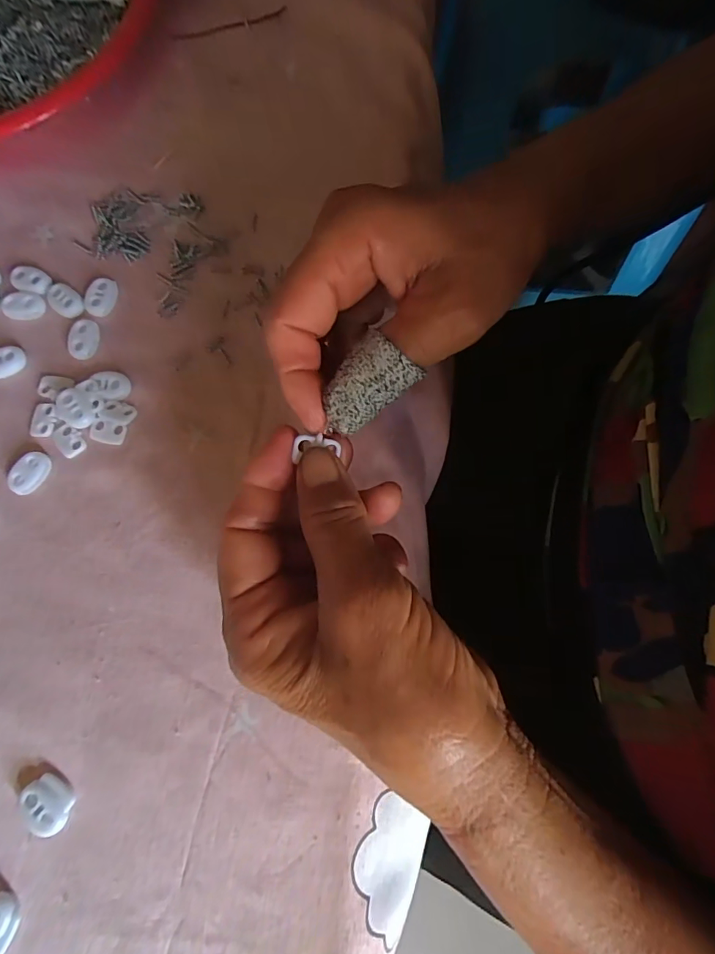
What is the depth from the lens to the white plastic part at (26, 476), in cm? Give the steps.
Edge pixels: (45, 453), (12, 492)
Physical size across the view ≈ 2.5 cm
Apparent size = √((45 − 12)² + (492 − 453)²) = 51 px
Focal length ≈ 470 px
Depth = focal length × physical size / apparent size = 470 × 2.5 / 51 = 23.0 cm
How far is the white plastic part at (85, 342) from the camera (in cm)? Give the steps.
Edge pixels: (83, 318), (83, 360)
Physical size across the view ≈ 2.2 cm
Apparent size = 360 − 318 = 42 px
Depth = focal length × physical size / apparent size = 470 × 2.2 / 42 = 24.6 cm
